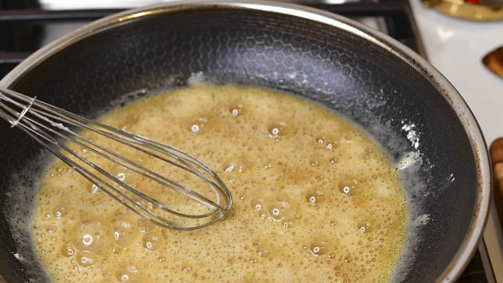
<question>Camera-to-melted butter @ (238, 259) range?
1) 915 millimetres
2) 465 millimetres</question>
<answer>2) 465 millimetres</answer>
